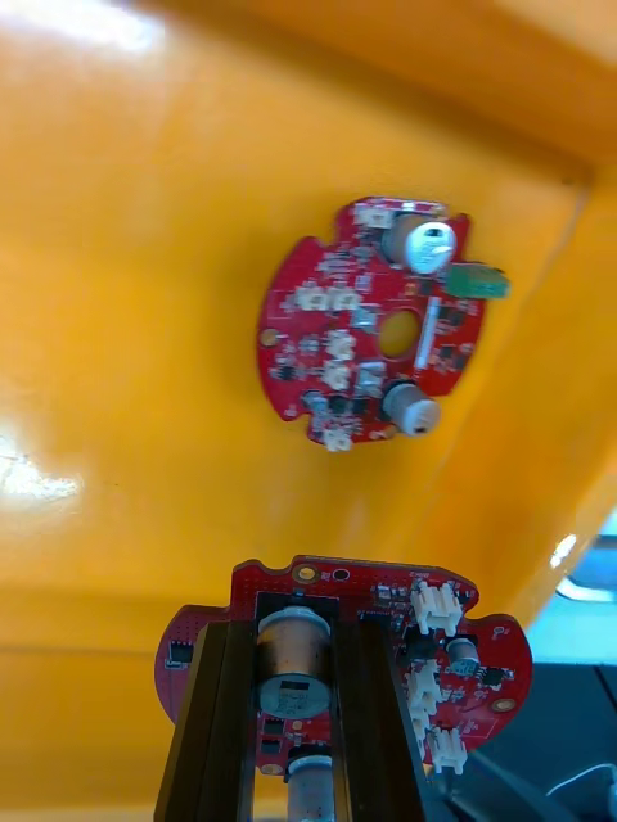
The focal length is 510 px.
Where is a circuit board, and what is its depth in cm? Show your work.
Pixel: (318, 335)
Edge pixels: (312, 438), (430, 202)
Size in pixels = sqrt((430 - 312)^2 + (438 - 202)^2) = 264 px
Physical size ≈ 9.1 cm
Depth = focal length * physical size / size in pixels = 510 * 9.1 / 264 = 17.6 cm
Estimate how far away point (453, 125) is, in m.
0.16
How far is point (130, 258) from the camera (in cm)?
16.2
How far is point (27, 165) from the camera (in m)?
0.14
